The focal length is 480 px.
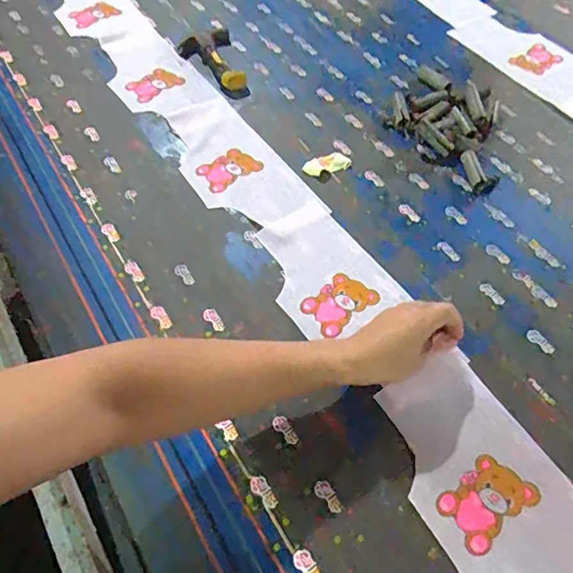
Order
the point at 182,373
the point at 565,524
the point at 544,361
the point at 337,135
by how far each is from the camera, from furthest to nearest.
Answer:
the point at 337,135 > the point at 544,361 > the point at 565,524 > the point at 182,373

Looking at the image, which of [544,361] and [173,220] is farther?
[173,220]

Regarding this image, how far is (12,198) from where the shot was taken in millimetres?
805

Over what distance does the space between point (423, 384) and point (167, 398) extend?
0.273 metres

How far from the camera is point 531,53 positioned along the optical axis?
83.7cm

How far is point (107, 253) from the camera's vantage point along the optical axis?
24.63 inches

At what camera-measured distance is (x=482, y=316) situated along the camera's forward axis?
1.883 feet

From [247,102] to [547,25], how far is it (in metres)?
0.584

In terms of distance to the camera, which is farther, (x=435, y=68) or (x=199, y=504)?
(x=435, y=68)

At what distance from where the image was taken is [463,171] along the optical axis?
0.695 metres

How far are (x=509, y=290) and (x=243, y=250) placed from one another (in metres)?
0.337

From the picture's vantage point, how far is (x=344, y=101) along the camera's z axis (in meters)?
0.783

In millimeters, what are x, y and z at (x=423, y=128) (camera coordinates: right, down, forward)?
(209, -241, 733)

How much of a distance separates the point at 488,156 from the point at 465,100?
0.116 meters

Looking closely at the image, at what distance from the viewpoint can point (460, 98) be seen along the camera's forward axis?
76.3cm

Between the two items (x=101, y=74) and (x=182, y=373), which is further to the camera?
(x=101, y=74)

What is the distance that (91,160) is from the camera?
0.705m

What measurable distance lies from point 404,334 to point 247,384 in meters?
0.159

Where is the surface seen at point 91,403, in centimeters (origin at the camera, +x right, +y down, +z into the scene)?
(-14.0, 8.4, 34.6)

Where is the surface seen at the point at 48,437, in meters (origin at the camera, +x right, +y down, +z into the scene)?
(-0.154, 0.098, 0.312)

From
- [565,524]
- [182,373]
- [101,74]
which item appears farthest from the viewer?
[101,74]

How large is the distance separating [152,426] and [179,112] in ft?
1.770

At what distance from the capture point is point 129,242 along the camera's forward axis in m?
0.637
